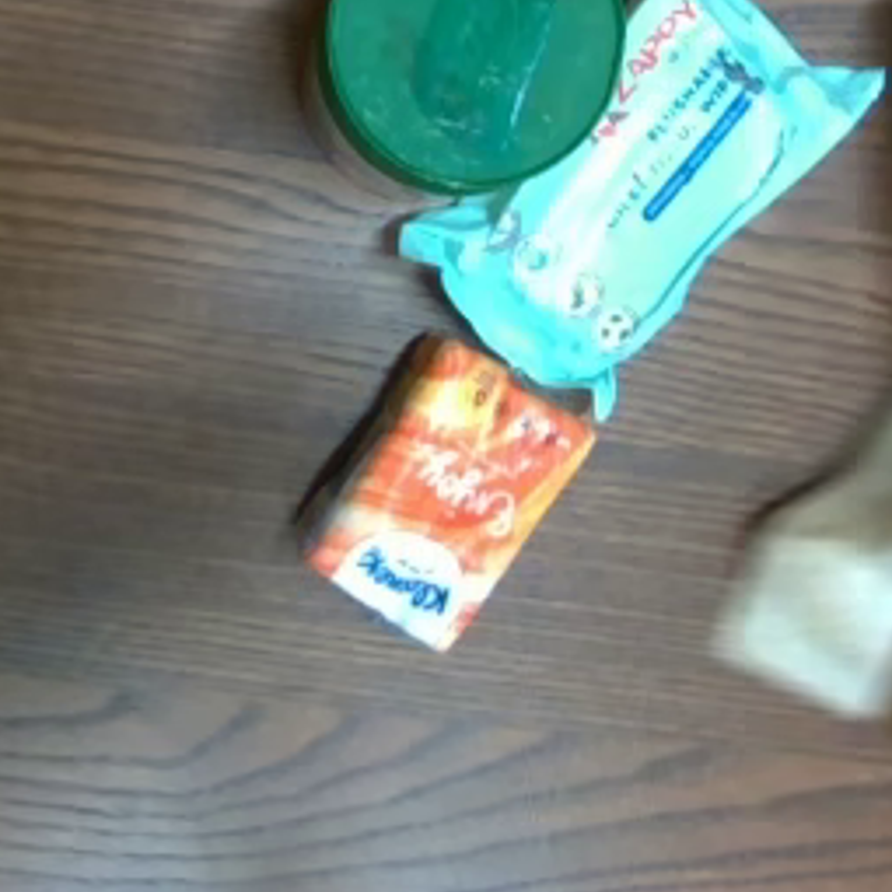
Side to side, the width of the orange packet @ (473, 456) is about 2 in.
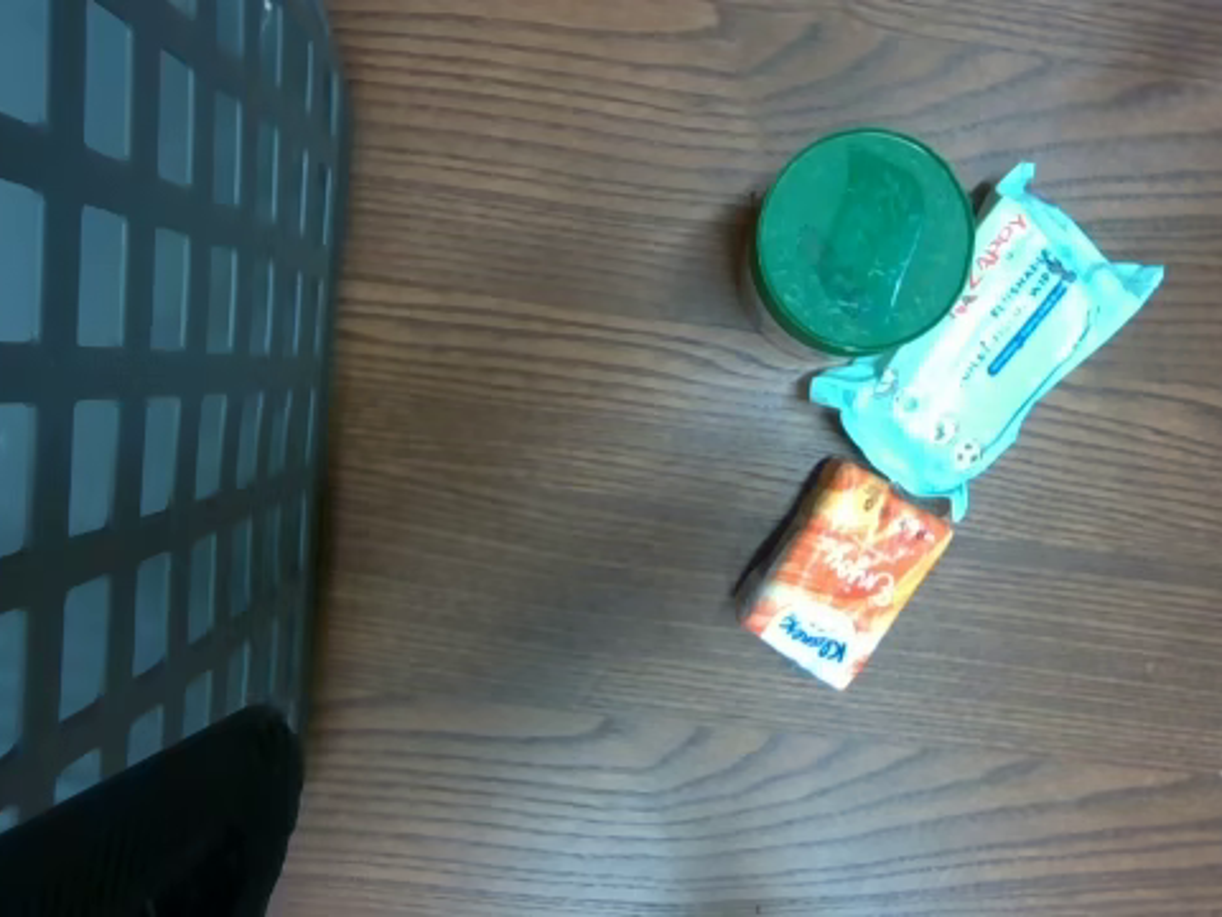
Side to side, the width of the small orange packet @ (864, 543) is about 2 in.
